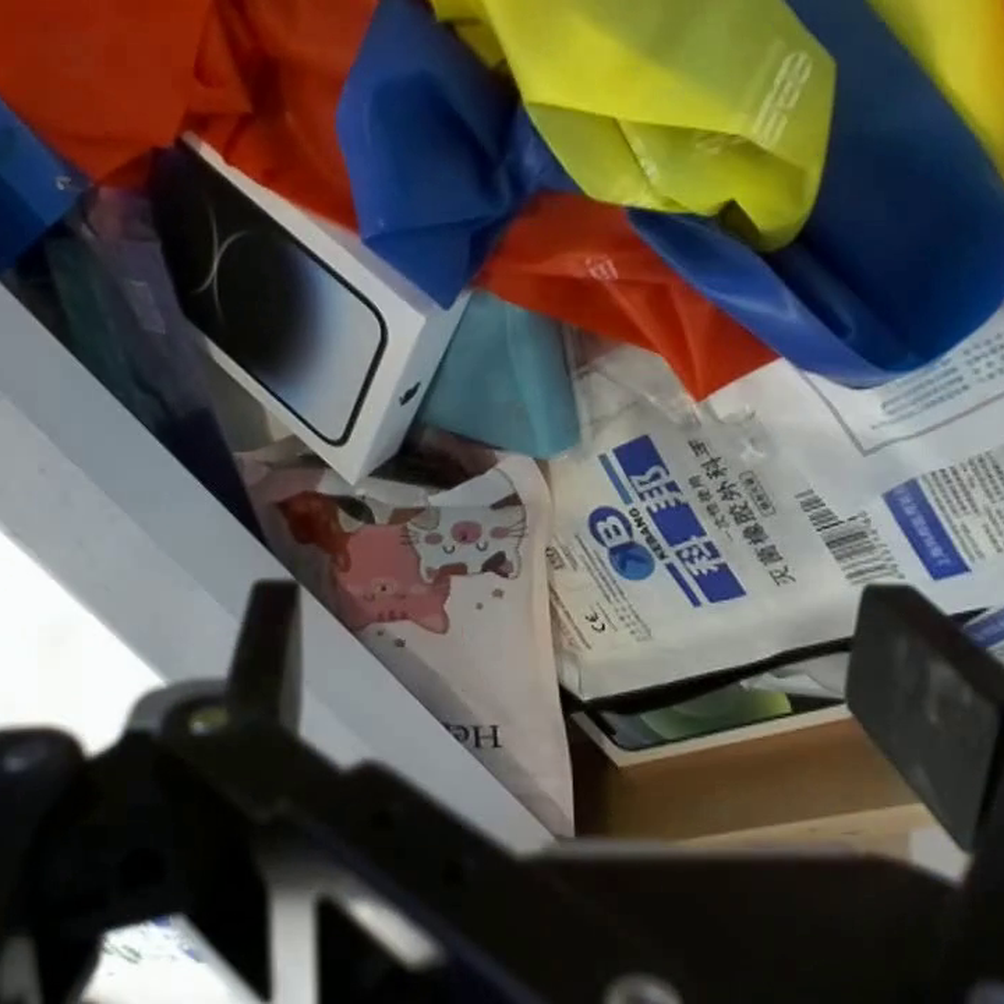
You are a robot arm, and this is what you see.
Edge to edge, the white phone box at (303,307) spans 12.7cm.
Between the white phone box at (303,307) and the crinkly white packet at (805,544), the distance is 21.0cm.
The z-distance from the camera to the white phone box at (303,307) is 39.0cm.
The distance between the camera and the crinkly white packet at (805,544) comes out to 38.7cm.
